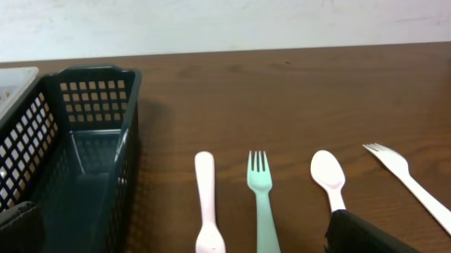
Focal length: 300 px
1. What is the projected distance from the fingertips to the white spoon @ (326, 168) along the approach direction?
202 mm
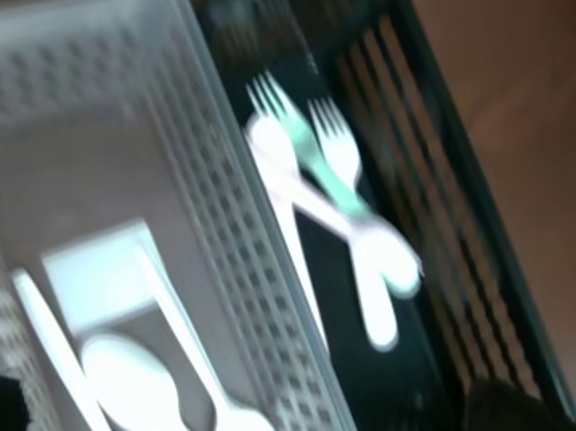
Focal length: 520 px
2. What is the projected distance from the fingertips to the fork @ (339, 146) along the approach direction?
249 mm
